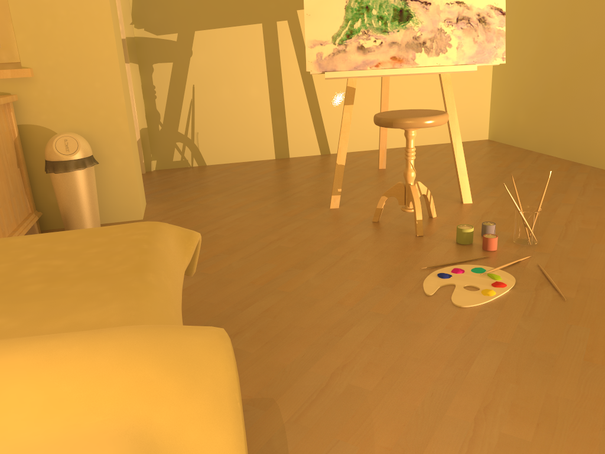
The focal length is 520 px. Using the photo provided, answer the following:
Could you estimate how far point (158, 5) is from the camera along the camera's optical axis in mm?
3899

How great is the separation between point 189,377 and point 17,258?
0.74 m

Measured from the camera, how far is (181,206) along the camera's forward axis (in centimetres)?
317

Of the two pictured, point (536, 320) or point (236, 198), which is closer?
point (536, 320)

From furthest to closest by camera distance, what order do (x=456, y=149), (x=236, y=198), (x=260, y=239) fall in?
1. (x=236, y=198)
2. (x=456, y=149)
3. (x=260, y=239)

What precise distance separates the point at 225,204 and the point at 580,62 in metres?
2.62

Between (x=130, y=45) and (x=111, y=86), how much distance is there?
139cm

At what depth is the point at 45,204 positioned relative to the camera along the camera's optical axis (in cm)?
281

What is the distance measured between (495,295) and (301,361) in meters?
0.77

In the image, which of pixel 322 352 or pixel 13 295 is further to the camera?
pixel 322 352

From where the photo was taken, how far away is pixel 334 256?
2.27 meters

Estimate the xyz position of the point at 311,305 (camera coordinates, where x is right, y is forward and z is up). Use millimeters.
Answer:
(30, 1845, -278)

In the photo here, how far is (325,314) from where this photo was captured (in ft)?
5.85

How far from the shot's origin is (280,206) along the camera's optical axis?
3.07 m

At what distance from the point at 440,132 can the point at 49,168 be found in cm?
334

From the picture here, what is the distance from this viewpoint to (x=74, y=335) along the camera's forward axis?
2.43ft

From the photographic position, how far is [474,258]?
85.0 inches

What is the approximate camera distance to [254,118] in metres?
4.31

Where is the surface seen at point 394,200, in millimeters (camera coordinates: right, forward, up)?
(539, 3056, 153)

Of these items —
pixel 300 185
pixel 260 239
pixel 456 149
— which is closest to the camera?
pixel 260 239

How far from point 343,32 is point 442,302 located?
5.36 ft

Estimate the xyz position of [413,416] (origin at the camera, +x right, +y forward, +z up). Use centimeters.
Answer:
(27, 127, -46)

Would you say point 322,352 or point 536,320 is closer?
point 322,352
